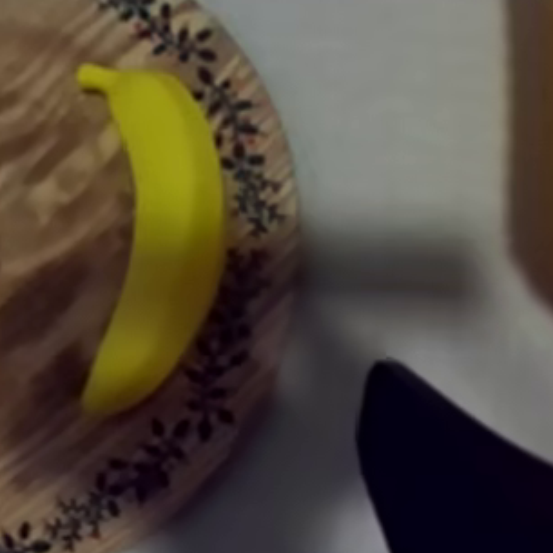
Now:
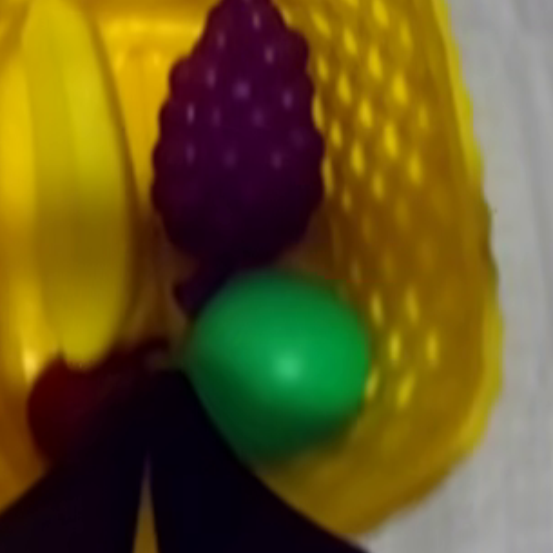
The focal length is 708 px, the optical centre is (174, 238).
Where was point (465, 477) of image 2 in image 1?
out of view
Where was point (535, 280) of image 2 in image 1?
out of view
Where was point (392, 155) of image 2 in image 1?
out of view
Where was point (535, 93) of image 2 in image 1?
out of view
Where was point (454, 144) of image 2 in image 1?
out of view
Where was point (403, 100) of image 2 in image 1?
out of view
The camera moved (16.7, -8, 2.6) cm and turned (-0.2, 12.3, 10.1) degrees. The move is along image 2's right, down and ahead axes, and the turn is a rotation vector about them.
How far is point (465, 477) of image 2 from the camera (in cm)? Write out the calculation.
Same point in image 1: out of view, so can't triangulate
Depth by eye ~ 26.5 cm
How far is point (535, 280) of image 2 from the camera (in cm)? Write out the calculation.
Same point in image 1: out of view, so can't triangulate
Depth by eye ~ 27.9 cm
